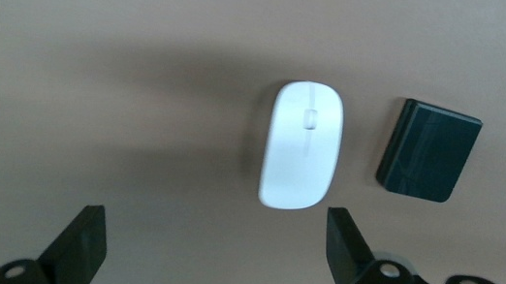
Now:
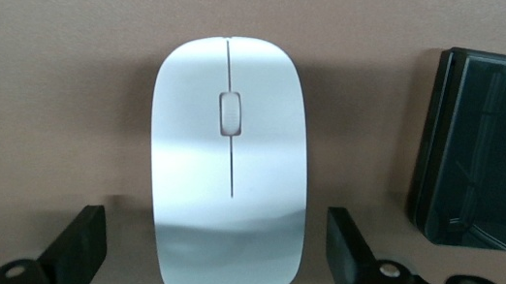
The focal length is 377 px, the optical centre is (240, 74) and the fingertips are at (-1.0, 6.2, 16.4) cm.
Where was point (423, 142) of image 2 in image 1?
[388, 145]
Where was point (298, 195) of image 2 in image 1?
[331, 161]
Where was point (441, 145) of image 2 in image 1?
[395, 150]
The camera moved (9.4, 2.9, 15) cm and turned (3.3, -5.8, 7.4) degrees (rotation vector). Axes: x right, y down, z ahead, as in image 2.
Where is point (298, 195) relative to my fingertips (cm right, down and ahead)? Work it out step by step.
In image 1: (331, 161)
Lens distortion: small
Without the rotation = (331, 161) rotated by (-3.3, 5.8, -7.4) degrees = (387, 172)
Shift in x = 387 - 298 = 89 px
Pixels from centre = 387 - 240 = 147 px
Depth = (focal length · move right - pixels from centre · move ahead) / shift = (377 · 9.4 - 147 · 15) / 89 = (3543.8 - 2205) / 89 = 1338.8 / 89 = 15.0 cm
Right of the camera = (x - centre x) · depth / focal length = (298 - 240) · 15.0 / 377 = 2.3 cm
Down from the camera = (y - centre y) · depth / focal length = (195 - 74) · 15.0 / 377 = 4.8 cm
From the fingertips = (right, down, depth) - fingertips = (2.3, 4.8, 15.0) - (-1.0, 6.2, 16.4) = (3.3, -1.4, -1.4) cm
Is that point where the fingertips would close? maybe
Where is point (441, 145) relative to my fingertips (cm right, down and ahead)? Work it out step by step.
In image 1: (395, 150)
Lens distortion: small, but the point shifts too little to triangulate reliably
Depth by eye ≈ 15.7 cm
Right of the camera = (x - centre x) · depth / focal length = (441 - 240) · 15.7 / 377 = 8.4 cm
Down from the camera = (y - centre y) · depth / focal length = (145 - 74) · 15.7 / 377 = 3.0 cm
From the fingertips = (right, down, depth) - fingertips = (8.4, 3.0, 15.7) - (-1.0, 6.2, 16.4) = (9.4, -3.2, -0.7) cm
Is that point where the fingertips would close? no
